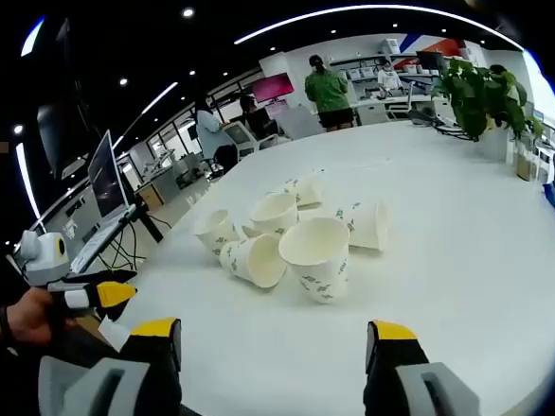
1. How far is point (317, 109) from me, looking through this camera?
2.14 meters
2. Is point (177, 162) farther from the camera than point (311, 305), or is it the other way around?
point (177, 162)
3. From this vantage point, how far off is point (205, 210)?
0.62 meters
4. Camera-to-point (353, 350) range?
0.15 meters
